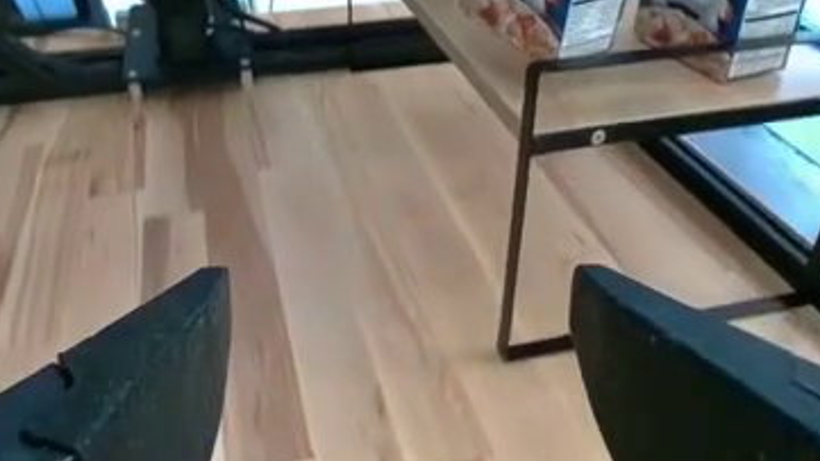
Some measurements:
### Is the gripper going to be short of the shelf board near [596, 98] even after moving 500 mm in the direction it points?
No

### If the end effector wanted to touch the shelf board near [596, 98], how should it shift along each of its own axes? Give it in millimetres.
You'd move 117 mm to the right, 42 mm down and 267 mm forward.

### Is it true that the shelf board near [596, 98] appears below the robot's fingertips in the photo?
No.

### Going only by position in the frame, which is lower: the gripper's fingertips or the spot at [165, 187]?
In the frame, the gripper's fingertips appear lower than the spot at [165, 187].

